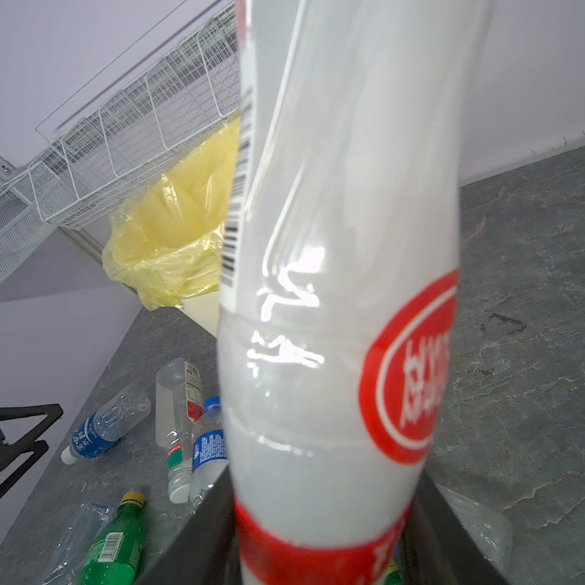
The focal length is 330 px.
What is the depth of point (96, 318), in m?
0.861
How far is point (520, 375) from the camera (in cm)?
35.9
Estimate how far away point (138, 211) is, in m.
0.360
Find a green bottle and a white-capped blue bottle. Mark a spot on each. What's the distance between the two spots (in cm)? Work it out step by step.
Green bottle: pixel (117, 549), depth ~ 40.9 cm
White-capped blue bottle: pixel (100, 431), depth ~ 57.4 cm
Difference across the image ~ 14.8 cm
Depth difference = 57.4 - 40.9 = 16.5 cm
Total distance = sqrt(difference across the image**2 + depth difference**2) = sqrt(14.8**2 + 16.5**2) = 22.2 cm
